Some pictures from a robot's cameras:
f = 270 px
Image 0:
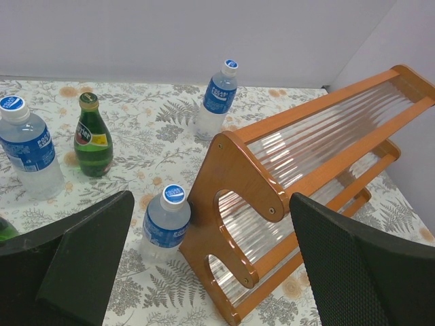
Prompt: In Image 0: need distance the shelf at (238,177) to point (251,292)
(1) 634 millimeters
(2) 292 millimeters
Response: 2

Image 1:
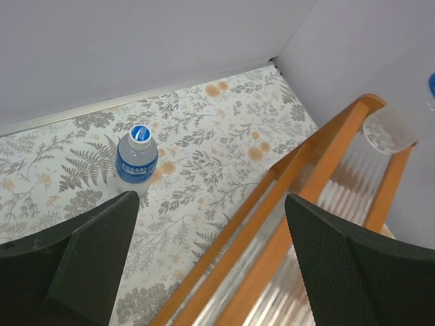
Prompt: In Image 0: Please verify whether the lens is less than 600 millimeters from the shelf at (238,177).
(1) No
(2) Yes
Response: 2

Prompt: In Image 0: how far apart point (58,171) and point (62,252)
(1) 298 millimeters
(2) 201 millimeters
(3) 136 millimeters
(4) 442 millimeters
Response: 4

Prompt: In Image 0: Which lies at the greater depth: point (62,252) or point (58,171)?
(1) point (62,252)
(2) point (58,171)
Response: 2

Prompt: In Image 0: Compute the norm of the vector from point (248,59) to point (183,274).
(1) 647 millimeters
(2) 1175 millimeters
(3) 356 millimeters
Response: 1

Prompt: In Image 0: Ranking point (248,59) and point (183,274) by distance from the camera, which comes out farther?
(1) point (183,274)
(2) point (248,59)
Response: 2

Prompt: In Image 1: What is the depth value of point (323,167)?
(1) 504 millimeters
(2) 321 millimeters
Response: 2

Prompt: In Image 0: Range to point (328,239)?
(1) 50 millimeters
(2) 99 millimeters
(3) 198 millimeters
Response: 2

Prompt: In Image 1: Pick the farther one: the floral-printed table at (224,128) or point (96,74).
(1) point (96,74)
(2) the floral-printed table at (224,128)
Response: 2

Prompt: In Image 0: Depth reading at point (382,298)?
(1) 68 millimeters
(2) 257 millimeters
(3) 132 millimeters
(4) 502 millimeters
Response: 1

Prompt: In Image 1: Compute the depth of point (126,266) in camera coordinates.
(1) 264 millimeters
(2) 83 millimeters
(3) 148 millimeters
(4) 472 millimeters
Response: 4

